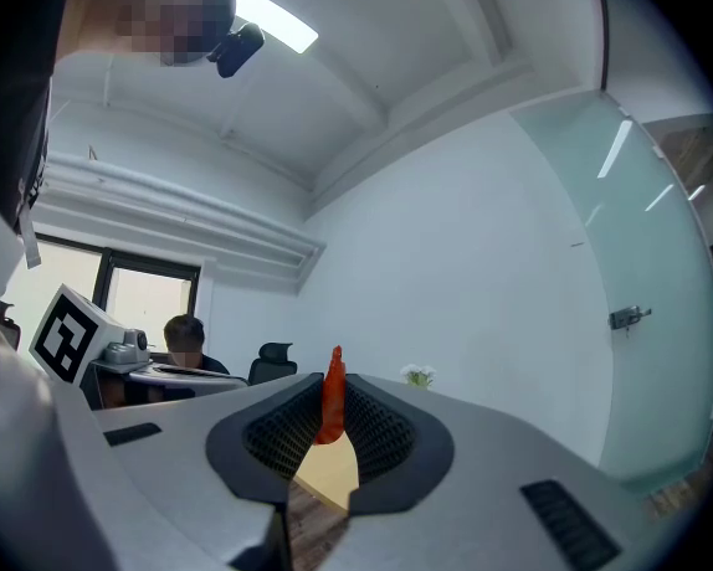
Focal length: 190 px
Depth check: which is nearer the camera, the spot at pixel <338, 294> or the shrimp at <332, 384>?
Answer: The shrimp at <332, 384>
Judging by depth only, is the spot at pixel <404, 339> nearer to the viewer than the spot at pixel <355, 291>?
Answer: Yep
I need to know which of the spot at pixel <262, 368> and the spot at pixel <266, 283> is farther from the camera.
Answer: The spot at pixel <266, 283>
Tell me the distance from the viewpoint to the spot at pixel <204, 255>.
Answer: 1.40 m
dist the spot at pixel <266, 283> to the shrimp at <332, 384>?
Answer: 1.98 m
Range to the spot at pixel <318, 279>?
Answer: 1.91 m
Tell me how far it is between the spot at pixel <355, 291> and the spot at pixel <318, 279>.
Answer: 0.52 m
